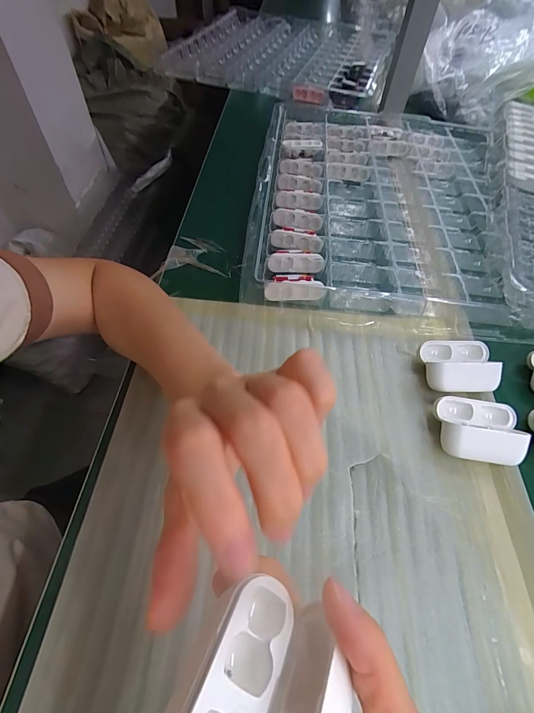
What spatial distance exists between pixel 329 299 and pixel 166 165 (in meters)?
1.329

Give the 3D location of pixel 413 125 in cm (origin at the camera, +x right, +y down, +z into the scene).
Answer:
(26.5, -41.6, 61.2)

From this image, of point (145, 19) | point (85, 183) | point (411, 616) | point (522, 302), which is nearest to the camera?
point (411, 616)

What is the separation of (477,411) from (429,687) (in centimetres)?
19.2

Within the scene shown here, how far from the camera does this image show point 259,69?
0.743 meters

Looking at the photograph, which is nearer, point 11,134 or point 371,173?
point 371,173

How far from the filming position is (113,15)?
55.75 inches

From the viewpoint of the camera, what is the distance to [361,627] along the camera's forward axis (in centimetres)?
9.7

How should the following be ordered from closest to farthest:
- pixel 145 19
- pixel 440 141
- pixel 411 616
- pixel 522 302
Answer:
pixel 411 616
pixel 522 302
pixel 440 141
pixel 145 19

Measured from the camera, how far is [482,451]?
0.260 metres

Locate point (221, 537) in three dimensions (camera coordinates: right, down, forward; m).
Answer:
(-0.013, 0.050, 0.094)

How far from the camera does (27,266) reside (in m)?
0.243

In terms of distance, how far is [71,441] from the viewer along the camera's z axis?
3.876 feet

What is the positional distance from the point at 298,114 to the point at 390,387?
519 mm

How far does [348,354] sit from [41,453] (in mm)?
1228

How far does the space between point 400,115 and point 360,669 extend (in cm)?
75.8

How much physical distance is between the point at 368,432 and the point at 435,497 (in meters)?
0.065

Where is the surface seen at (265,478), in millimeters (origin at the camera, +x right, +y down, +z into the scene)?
(-1, 35, 98)

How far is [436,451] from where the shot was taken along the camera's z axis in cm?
27.9

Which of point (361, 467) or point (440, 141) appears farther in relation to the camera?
point (440, 141)

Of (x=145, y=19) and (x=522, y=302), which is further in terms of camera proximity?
(x=145, y=19)

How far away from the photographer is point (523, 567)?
239mm

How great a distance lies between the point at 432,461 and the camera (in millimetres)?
273
